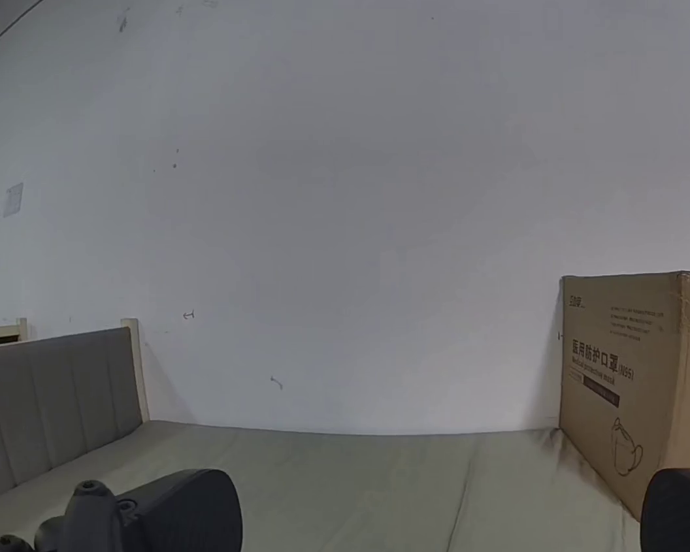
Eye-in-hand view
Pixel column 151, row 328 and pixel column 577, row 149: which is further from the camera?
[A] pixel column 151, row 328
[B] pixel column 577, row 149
A
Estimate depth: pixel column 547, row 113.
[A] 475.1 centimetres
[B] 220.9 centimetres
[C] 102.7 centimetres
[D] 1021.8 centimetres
C
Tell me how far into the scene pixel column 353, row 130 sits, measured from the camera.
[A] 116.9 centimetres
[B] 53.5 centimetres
A
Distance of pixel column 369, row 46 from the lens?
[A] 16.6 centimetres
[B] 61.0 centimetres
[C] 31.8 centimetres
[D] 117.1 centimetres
D
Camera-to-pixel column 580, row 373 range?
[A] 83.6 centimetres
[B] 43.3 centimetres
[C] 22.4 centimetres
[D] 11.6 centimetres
A
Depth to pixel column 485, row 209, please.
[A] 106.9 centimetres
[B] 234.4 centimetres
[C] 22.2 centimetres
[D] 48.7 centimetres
A
